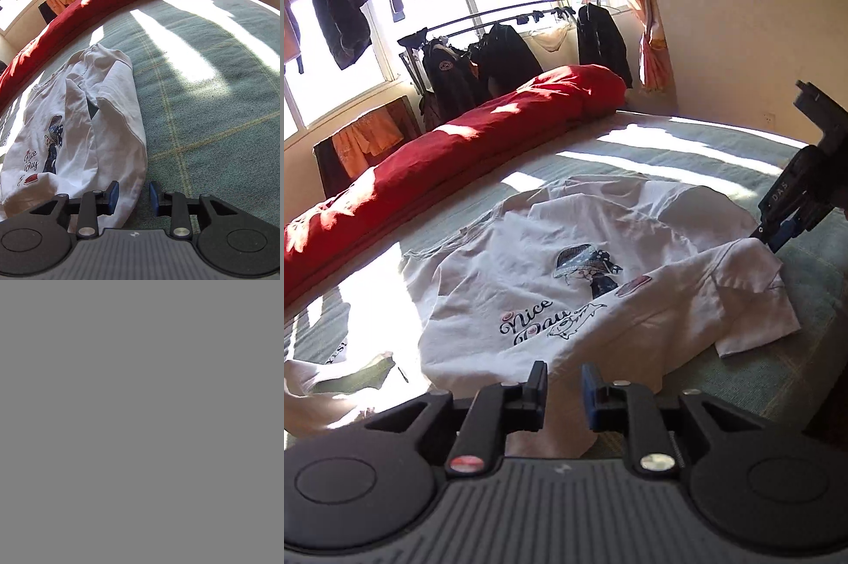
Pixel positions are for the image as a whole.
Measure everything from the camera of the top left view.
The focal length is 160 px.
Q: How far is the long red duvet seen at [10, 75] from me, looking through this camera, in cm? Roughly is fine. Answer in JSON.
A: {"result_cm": 66}
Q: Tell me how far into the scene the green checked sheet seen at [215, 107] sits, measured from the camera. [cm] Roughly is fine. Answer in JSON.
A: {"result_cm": 17}
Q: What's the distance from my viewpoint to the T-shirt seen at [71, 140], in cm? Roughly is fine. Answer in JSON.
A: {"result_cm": 24}
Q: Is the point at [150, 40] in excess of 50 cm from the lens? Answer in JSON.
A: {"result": false}
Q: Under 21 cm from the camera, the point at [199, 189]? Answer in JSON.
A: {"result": true}
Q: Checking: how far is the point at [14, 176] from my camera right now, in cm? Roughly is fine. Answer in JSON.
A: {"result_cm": 28}
